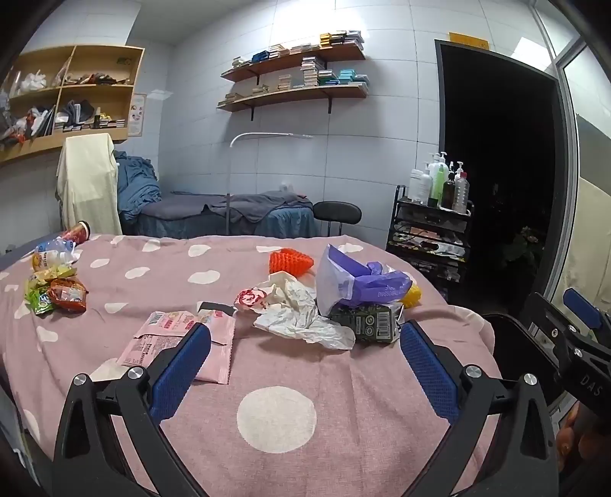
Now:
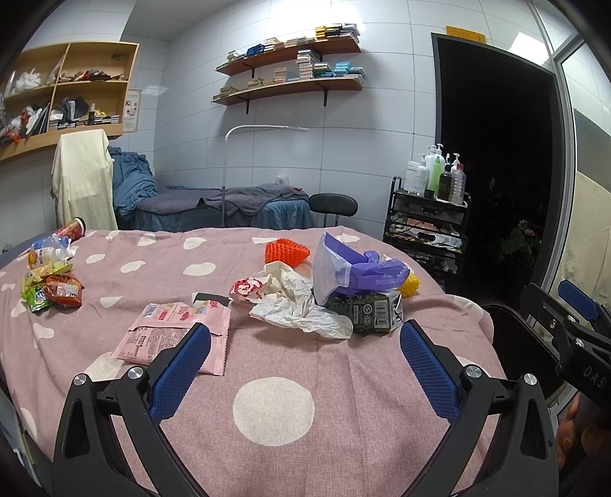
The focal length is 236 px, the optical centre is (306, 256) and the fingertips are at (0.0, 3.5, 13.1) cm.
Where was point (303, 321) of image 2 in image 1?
[306, 332]
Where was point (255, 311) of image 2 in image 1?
[259, 321]
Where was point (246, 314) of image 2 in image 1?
[250, 324]
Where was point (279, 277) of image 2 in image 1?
[283, 287]
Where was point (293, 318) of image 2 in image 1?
[297, 329]
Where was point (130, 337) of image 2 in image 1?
[135, 345]
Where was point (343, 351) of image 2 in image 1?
[345, 362]
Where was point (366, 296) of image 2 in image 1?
[369, 307]
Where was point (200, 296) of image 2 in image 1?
[205, 305]
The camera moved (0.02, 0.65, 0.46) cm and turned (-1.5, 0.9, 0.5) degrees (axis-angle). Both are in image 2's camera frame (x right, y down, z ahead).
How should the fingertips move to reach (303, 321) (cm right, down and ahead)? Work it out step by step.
Same point in image 1: (306, 332)
Lens distortion: small
Corrected for the turn = (306, 332) rotated by (1.5, -0.9, -0.5) degrees = (303, 325)
Shift in y = 325 - 321 = 4 px, too small to triangulate
Depth ≈ 23.6 cm
Right of the camera = (x - centre x) · depth / focal length = (303 - 306) · 23.6 / 236 = -0.3 cm
Down from the camera = (y - centre y) · depth / focal length = (321 - 256) · 23.6 / 236 = 6.5 cm
From the fingertips = (right, down, depth) - fingertips = (-0.3, 6.5, 23.6) - (0.0, 3.5, 13.1) = (-0.3, 3.0, 10.5) cm
If I closed now, would that point be between the fingertips? no
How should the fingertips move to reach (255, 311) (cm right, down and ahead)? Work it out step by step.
Same point in image 1: (259, 321)
Lens distortion: small
Corrected for the turn = (259, 321) rotated by (1.5, -0.9, -0.5) degrees = (256, 315)
Shift in y = 315 - 311 = 4 px, too small to triangulate
Depth ≈ 25.1 cm
Right of the camera ≈ -5.6 cm
Down from the camera ≈ 6.0 cm
From the fingertips = (right, down, depth) - fingertips = (-5.6, 6.0, 25.1) - (0.0, 3.5, 13.1) = (-5.6, 2.5, 12.0) cm
If I closed now, would that point be between the fingertips? no
